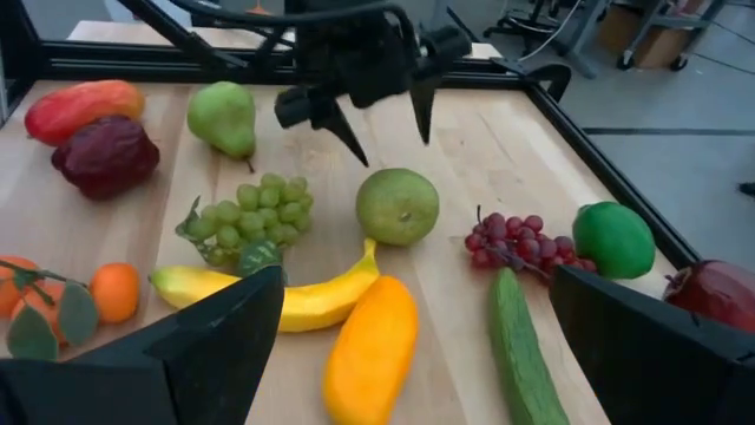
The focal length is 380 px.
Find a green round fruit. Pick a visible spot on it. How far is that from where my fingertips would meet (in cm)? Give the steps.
Where the fingertips would meet: pixel (416, 279), depth: about 10.9 cm
Green round fruit: pixel (396, 195), depth: about 34.6 cm
Forward = object depth - fingertip depth = 34.6 - 10.9 = 23.7 cm
Right of the fingertips: about 0.6 cm
Down from the fingertips: about -3.6 cm
Straight-line distance = sqrt(forward^2 + right^2 + down^2) = sqrt(23.7^2 + 0.6^2 + (-3.6)^2) = 24.0 cm
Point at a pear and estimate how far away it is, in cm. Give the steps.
Location: (221, 105)
Opposite edges: (189, 126), (254, 126)
Apparent size = 254 - 189 = 65 px
Physical size: about 6.8 cm
Distance = focal length * physical size / apparent size = 380 * 6.8 / 65 = 39.8 cm
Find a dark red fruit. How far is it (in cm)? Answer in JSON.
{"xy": [533, 222], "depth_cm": 37.5}
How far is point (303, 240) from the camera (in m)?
0.376
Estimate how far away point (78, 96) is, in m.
0.388
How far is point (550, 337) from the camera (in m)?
0.341
